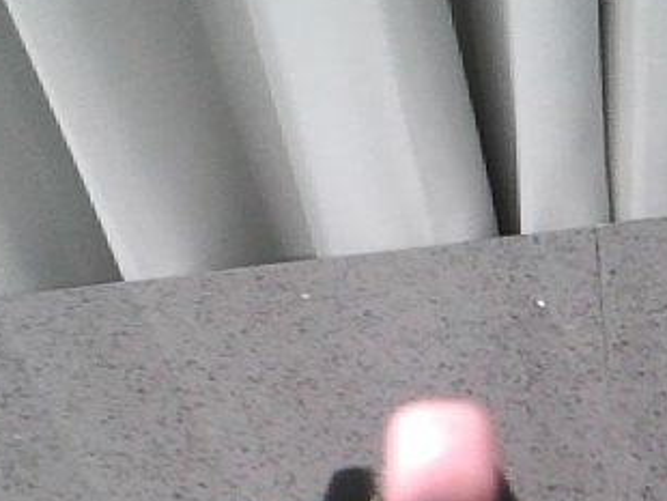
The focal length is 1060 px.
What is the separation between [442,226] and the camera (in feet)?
1.588

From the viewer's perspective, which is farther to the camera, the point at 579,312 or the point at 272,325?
the point at 272,325

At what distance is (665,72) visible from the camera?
1.397 ft

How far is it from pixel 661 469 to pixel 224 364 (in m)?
0.192

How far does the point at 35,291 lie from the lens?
56.7 centimetres

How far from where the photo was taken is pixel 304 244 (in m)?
0.543

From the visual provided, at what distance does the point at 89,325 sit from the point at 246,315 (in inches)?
3.11

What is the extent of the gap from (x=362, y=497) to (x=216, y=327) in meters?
0.381

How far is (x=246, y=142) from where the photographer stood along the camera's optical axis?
52.1 centimetres

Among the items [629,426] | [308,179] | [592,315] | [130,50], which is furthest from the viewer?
[308,179]

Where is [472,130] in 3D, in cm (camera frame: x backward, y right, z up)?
(-46.5, 6.1, 5.3)

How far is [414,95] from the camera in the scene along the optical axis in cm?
44.5

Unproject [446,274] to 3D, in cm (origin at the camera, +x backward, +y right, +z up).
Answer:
(-47.2, 5.1, -1.1)

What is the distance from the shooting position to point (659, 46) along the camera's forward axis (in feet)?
1.377

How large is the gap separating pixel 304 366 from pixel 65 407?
0.343ft

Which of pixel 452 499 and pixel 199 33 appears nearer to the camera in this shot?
pixel 452 499

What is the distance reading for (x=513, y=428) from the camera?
0.384 meters

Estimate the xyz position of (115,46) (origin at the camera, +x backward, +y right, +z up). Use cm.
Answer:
(-46.6, -9.3, 8.8)

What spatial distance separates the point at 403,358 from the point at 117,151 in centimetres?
16.6

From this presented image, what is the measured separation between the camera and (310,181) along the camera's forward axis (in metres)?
0.508

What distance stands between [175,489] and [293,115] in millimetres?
177

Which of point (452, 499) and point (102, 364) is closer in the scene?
point (452, 499)

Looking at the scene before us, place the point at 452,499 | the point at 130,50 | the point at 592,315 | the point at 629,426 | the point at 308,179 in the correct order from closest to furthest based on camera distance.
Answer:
the point at 452,499 → the point at 629,426 → the point at 592,315 → the point at 130,50 → the point at 308,179
